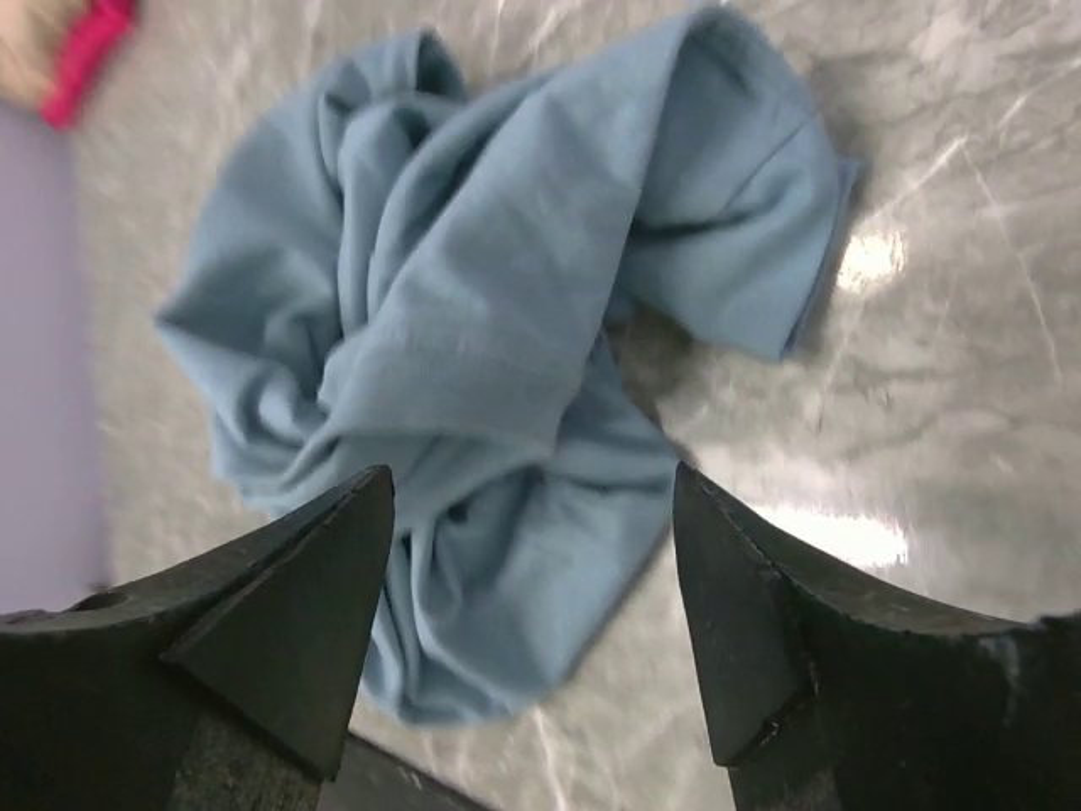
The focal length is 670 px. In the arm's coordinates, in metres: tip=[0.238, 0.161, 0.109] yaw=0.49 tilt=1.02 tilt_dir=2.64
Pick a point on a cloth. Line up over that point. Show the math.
Cloth: at (418, 252)
Going straight down, the gripper lands at: (738, 439)
Gap right in the image: about -0.047 m
Gap up in the image: about 0.057 m
Image right, in the arm's axes = (cos(yaw), sin(yaw)) = (cos(0.49), sin(0.49)) = (0.882, 0.471)
Image up, in the arm's axes = (-sin(yaw), cos(yaw)) = (-0.471, 0.882)
Move = gap right * image right + gap up * image up = -0.047 * (0.882, 0.471) + 0.057 * (-0.471, 0.882) = (-0.068, 0.028) m
Goal = tip + move = (0.238, 0.161) + (-0.068, 0.028) = (0.170, 0.189) m
Length of the move = sqrt((-0.068)^2 + 0.028^2) = 0.074 m
Lined up before moving (within 0.02 m)? 0.074 >= 0.02, so no
